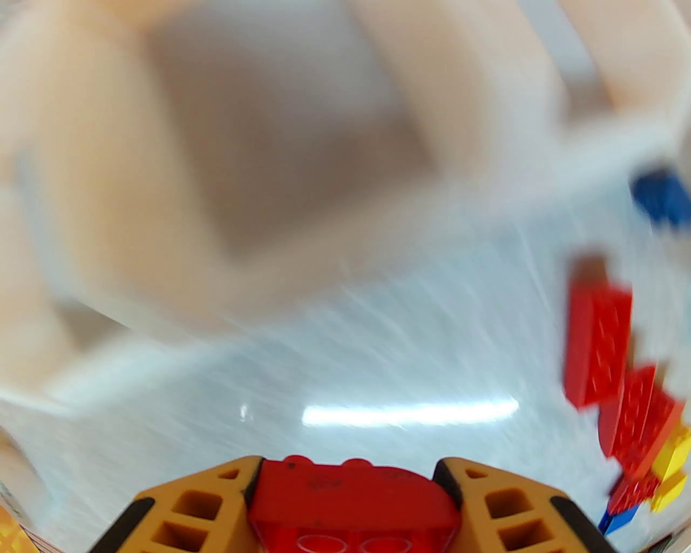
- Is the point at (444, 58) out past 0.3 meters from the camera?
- No
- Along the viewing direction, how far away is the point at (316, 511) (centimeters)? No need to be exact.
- Around 6 centimeters
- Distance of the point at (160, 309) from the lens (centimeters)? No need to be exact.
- Around 16 centimeters
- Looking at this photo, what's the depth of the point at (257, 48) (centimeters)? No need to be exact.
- Around 13 centimeters
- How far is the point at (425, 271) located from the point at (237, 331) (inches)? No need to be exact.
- Around 4 inches
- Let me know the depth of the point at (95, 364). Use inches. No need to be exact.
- Around 7 inches
